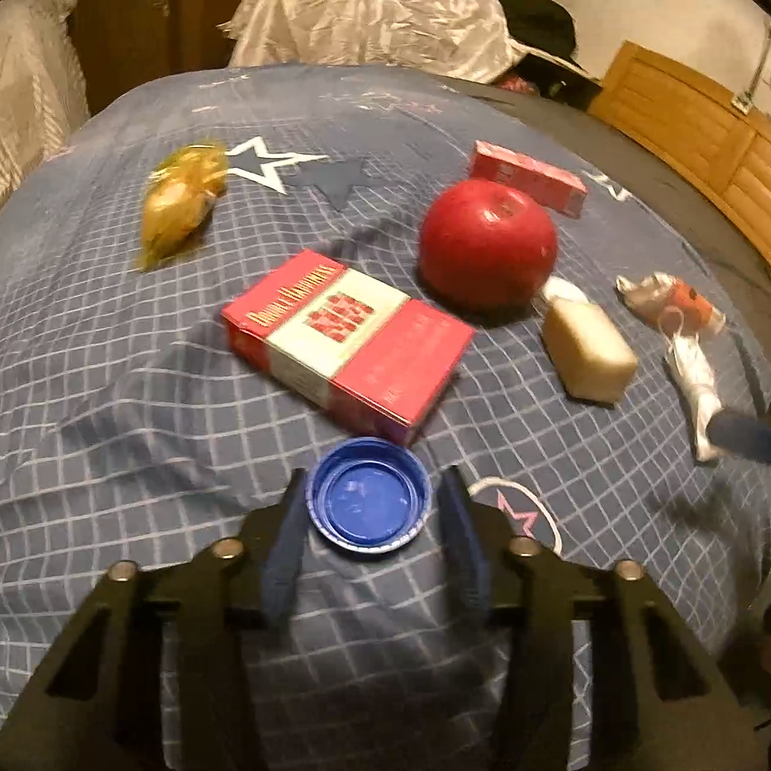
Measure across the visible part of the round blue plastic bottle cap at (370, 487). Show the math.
Actual span ~ 3.6 cm
Opposite edges: (347, 550), (388, 441)
Apparent span = sqrt((388 - 347)**2 + (550 - 441)**2) = 116 px
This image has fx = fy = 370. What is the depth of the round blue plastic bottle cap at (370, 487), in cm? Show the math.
Distance from the camera = focal length * actual span / apparent span = 370 * 3.6 / 116 = 11.5 cm
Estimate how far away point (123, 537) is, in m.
0.09
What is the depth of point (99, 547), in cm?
8.9
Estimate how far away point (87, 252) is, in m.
0.17
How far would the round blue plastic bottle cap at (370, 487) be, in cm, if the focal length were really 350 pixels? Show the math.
Distance from the camera = focal length * actual span / apparent span = 350 * 3.6 / 116 = 10.9 cm
